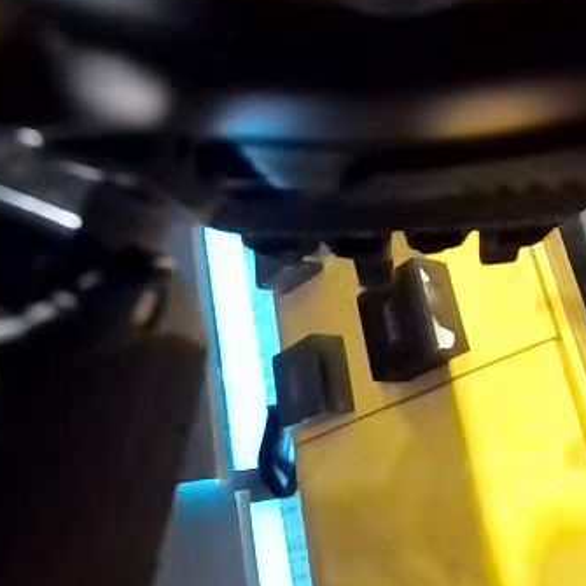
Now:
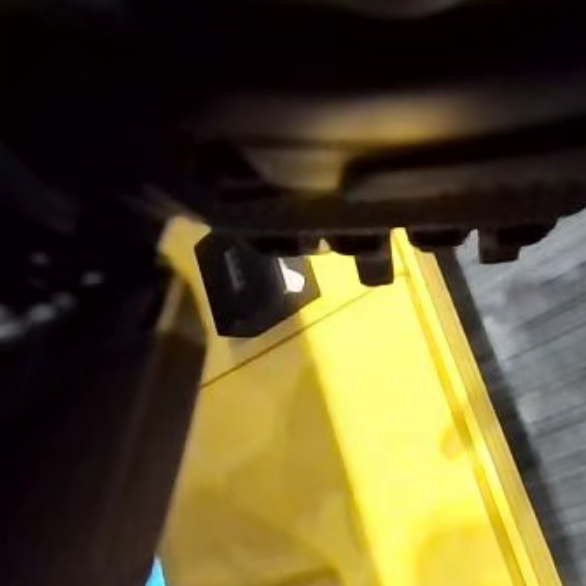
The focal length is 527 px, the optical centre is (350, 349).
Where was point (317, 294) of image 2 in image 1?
[466, 348]
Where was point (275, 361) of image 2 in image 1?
[424, 405]
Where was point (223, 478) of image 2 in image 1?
[365, 507]
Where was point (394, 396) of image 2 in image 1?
[542, 457]
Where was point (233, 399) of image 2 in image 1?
[380, 435]
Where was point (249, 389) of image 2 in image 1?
[395, 427]
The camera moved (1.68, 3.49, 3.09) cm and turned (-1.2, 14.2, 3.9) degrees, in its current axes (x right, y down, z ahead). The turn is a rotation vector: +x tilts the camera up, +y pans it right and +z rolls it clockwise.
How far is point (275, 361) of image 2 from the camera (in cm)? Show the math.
Same point in image 1: (424, 405)
Lens distortion: small
Without the rotation = (424, 405) rotated by (1.2, -14.2, -3.9) degrees = (296, 393)
Disparity in y = 393 − 361 = 32 px
Pixels from centre = 393 − 349 = 44 px
Depth = (focal length × move down − pixels from centre × move ahead) ÷ disparity = (527 × 3.49 − 44 × 3.09) ÷ 32 = (1839.23 − 135.96) ÷ 32 = 1703.27 ÷ 32 = 53.2 cm
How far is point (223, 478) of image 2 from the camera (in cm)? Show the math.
Same point in image 1: (365, 507)
Lens distortion: small
Without the rotation = (365, 507) rotated by (1.2, -14.2, -3.9) degrees = (244, 501)
Disparity in y = 501 − 478 = 23 px
Pixels from centre = 501 − 349 = 152 px
Depth = (focal length × move down − pixels from centre × move ahead) ÷ disparity = (527 × 3.49 − 152 × 3.09) ÷ 23 = (1839.23 − 469.68) ÷ 23 = 1369.55 ÷ 23 = 59.5 cm
